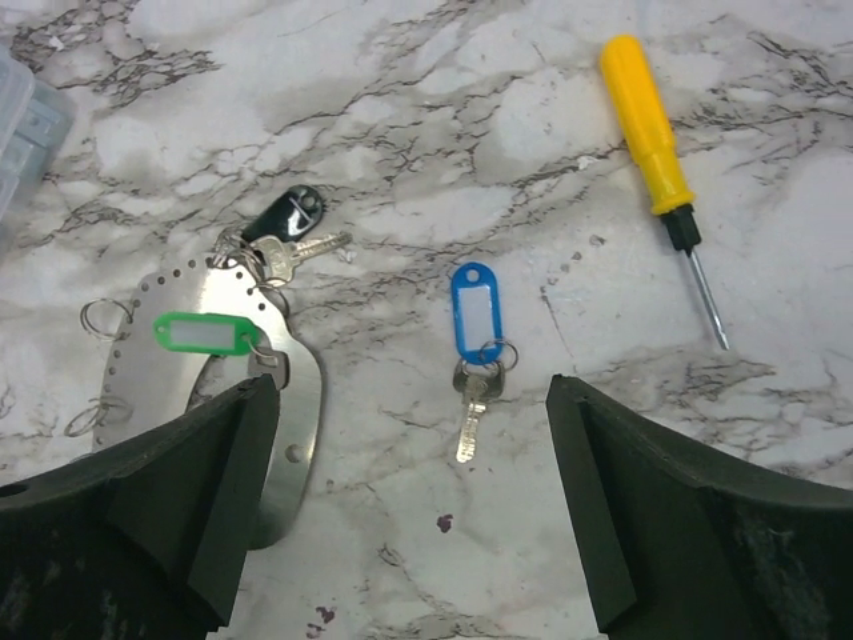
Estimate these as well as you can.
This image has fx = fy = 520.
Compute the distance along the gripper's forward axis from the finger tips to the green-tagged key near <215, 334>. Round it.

roughly 8 centimetres

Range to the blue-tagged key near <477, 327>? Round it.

roughly 25 centimetres

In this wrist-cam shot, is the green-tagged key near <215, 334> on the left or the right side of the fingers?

left

